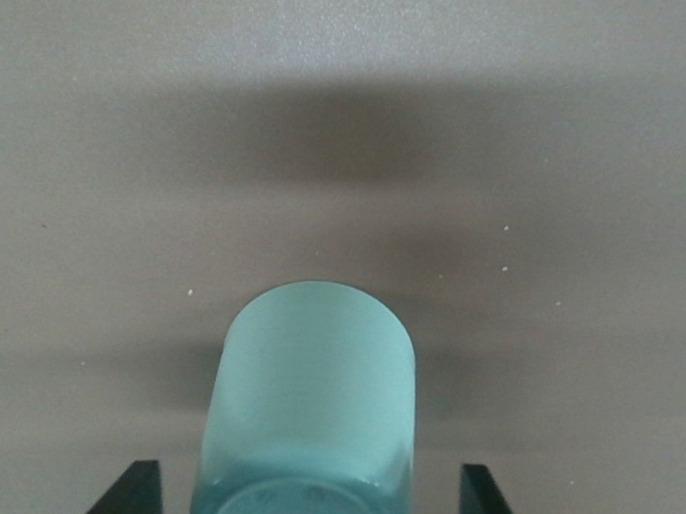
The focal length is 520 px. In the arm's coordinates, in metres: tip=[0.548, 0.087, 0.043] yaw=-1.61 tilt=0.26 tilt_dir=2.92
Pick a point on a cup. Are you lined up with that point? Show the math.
Cup: at (300, 510)
Spot straight below the gripper: (316, 477)
Error right in the image ≈ 0.001 m
Error up in the image ≈ 0.021 m (as if seen from straight overhead; perspective puts the point's pixel below the landing spot)
Image right, in the arm's axes = (cos(yaw), sin(yaw)) = (cos(-1.61), sin(-1.61)) = (-0.039, -0.999)
Image up, in the arm's axes = (-sin(yaw), cos(yaw)) = (0.999, -0.039)
Move = error right × image right + error up × image up = 0.001 × (-0.039, -0.999) + 0.021 × (0.999, -0.039) = (0.021, -0.002) m
Goal = tip + move = (0.548, 0.087) + (0.021, -0.002) = (0.569, 0.085) m
Distance to move = √(0.021² + (-0.002)²) = 0.021 m
Lined up (within 0.02 m)? 0.021 ≥ 0.02, so no
